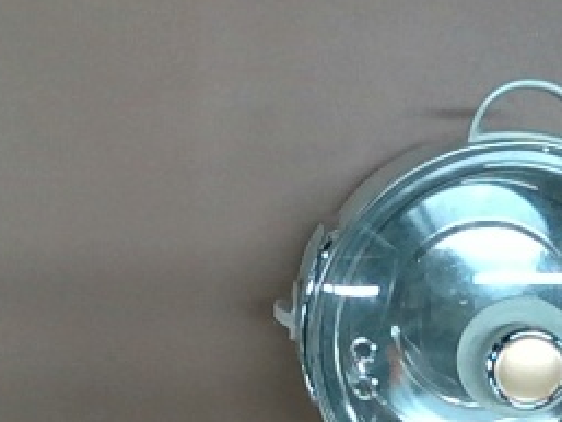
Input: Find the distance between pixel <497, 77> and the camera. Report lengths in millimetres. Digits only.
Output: 601
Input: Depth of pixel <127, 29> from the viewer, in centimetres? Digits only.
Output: 62.1
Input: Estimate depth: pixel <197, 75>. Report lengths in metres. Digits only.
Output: 0.618
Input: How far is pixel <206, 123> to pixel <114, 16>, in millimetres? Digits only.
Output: 95
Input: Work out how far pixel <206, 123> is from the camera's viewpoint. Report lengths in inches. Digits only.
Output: 24.4
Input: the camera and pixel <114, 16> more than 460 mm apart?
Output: Yes
